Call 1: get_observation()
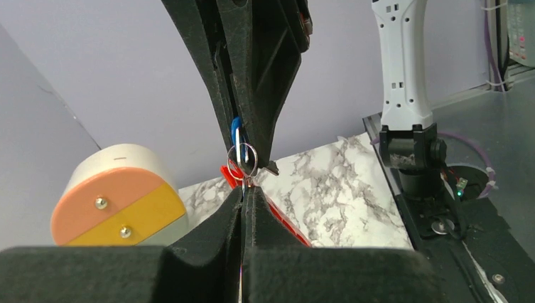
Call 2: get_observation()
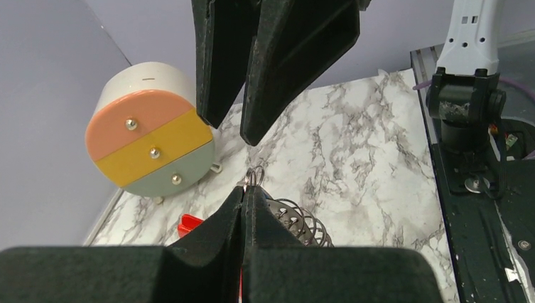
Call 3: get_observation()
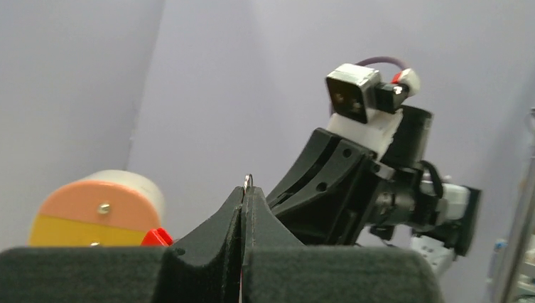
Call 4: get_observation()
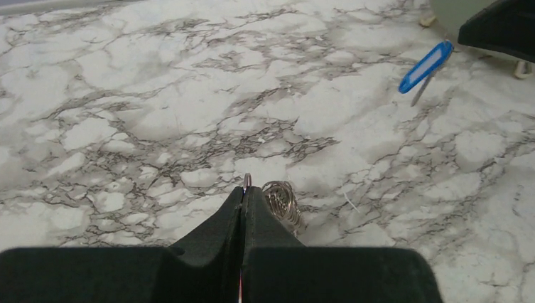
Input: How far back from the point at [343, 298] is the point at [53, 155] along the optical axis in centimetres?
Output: 30.4
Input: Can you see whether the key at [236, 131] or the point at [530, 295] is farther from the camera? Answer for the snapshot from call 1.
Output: point at [530, 295]
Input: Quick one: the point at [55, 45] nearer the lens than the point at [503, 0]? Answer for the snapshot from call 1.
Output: No
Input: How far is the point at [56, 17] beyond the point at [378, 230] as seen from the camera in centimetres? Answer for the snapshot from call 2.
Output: 24.9
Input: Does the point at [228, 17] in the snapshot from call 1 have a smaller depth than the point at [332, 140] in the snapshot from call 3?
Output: Yes
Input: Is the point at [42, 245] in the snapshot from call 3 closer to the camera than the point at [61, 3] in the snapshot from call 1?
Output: Yes
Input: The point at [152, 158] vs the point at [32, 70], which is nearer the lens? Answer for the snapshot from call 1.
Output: point at [152, 158]
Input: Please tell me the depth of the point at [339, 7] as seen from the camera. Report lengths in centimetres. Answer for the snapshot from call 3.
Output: 81.0
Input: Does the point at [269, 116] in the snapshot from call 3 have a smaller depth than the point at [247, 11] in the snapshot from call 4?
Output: No
